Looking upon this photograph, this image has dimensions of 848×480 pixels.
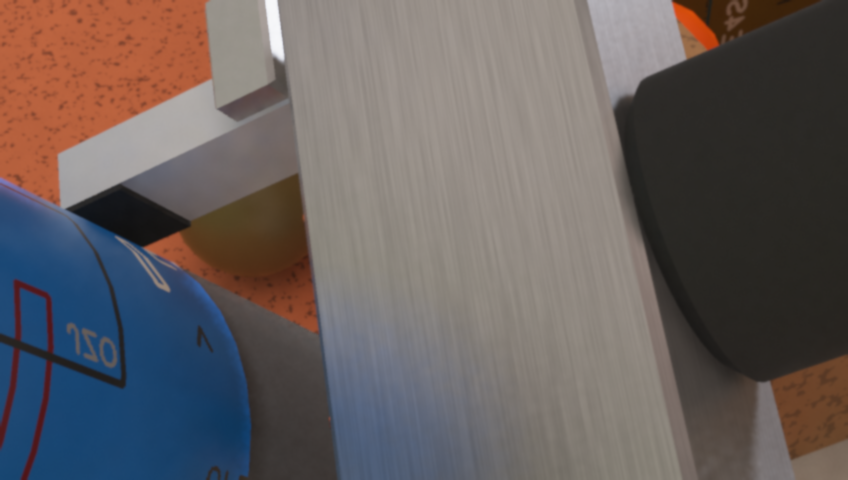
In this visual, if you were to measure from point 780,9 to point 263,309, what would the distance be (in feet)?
1.421

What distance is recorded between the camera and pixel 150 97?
67.5 centimetres

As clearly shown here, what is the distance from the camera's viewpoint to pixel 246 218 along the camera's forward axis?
56.2cm

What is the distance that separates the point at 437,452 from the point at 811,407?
0.319 meters

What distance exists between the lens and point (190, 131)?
0.292m

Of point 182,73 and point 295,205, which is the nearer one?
point 295,205

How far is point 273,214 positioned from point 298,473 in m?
0.284

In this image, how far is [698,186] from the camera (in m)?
0.220

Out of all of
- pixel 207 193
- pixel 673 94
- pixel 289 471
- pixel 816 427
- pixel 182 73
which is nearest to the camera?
pixel 673 94

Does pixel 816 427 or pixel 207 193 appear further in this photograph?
pixel 816 427

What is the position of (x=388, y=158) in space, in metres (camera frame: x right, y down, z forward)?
(-0.005, -0.012, 0.250)

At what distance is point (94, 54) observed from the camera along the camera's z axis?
2.284ft

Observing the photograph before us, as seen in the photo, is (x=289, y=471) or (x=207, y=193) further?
(x=207, y=193)

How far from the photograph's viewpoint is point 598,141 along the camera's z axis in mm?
231

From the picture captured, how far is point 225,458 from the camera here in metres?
0.268

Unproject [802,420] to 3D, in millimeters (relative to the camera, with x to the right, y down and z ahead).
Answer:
(119, 57, 526)

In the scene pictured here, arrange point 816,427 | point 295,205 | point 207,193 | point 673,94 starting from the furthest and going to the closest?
point 295,205
point 816,427
point 207,193
point 673,94

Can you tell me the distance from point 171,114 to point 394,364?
8.2 cm

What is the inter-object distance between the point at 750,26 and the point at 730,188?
1.612 ft

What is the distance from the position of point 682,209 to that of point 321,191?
0.198ft

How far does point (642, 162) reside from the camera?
0.225 metres

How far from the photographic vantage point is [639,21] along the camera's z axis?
263 mm

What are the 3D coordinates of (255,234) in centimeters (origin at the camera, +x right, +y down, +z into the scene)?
(-5.7, -0.2, 56.4)
